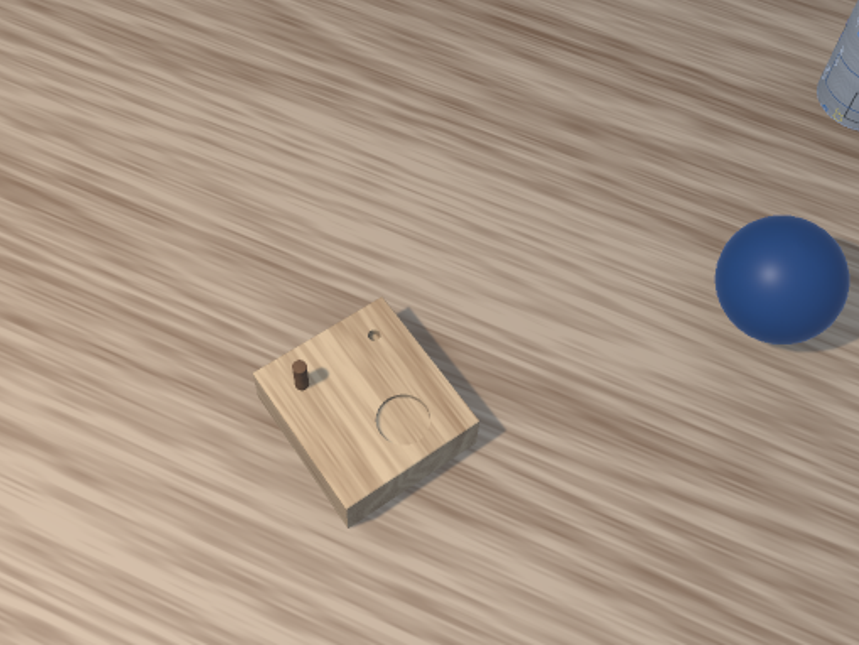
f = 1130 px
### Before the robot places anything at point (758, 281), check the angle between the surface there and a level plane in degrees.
49 degrees.

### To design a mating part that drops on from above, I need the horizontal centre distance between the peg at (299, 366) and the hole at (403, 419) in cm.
5.2 cm.

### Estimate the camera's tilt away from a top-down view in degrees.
29 degrees.

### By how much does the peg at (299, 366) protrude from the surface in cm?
1.9 cm.

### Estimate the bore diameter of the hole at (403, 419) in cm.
2.6 cm.

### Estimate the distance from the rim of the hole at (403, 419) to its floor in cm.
0.3 cm.

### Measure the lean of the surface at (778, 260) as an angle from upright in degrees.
66 degrees.

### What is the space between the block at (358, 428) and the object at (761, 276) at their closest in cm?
14.2 cm.

